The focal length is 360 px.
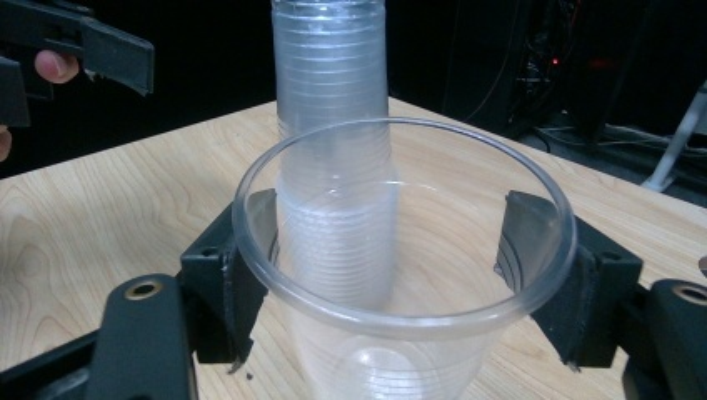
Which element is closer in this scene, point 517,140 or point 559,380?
point 559,380

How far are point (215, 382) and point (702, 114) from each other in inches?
64.40

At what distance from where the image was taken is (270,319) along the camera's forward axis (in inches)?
9.41

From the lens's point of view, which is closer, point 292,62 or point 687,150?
point 292,62

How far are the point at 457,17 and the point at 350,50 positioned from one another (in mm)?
1300

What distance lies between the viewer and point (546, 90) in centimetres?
160.1

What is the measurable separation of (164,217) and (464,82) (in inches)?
49.75

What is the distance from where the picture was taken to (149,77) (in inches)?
7.13

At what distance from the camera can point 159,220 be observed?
32.8 centimetres

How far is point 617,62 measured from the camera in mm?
1295

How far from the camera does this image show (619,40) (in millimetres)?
1300

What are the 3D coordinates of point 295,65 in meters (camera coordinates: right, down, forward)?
(-0.024, -0.057, 0.155)

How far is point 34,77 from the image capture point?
192 millimetres

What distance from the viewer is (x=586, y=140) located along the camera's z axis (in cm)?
148.6

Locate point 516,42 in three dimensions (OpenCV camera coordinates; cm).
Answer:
(55.5, -53.5, 122.5)

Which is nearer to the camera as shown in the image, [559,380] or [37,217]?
[559,380]

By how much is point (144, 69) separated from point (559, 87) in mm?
1907

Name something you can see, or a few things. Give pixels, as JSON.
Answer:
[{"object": "single clear cup", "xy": [401, 322]}]
